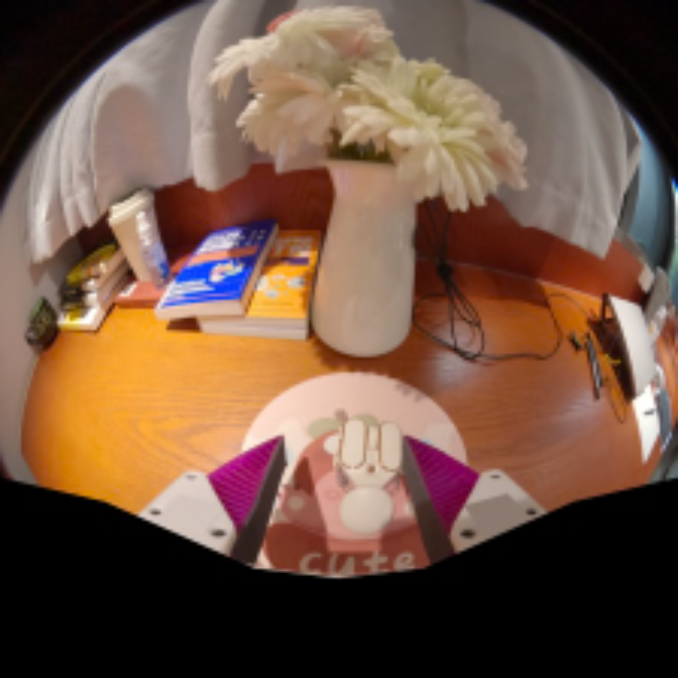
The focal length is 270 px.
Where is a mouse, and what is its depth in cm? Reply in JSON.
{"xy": [367, 464], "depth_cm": 20.4}
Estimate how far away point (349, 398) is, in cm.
28.0
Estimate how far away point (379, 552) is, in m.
0.168
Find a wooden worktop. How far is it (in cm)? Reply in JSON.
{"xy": [183, 394], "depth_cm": 27.3}
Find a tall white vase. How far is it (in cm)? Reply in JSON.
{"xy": [364, 267], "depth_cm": 24.2}
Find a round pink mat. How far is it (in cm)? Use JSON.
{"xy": [307, 407], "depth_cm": 27.1}
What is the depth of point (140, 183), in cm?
26.8
